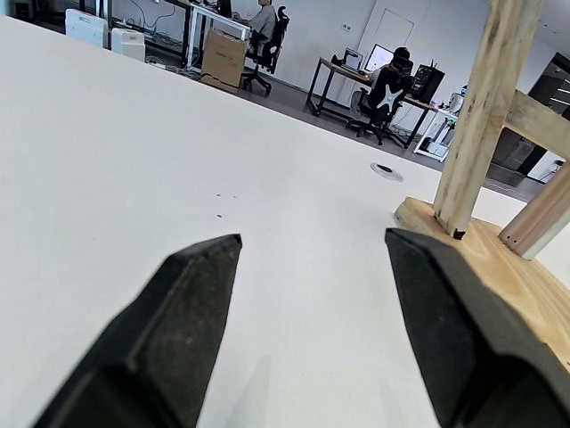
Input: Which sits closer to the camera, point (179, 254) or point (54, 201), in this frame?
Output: I'd say point (179, 254).
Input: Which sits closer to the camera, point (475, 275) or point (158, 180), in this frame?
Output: I'd say point (475, 275).
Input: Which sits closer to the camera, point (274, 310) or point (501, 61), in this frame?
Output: I'd say point (274, 310).
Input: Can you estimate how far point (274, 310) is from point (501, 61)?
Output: 25 centimetres
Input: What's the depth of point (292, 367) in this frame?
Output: 14 centimetres, roughly.
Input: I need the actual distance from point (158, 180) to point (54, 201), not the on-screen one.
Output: roughly 7 centimetres
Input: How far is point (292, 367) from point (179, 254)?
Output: About 9 centimetres.
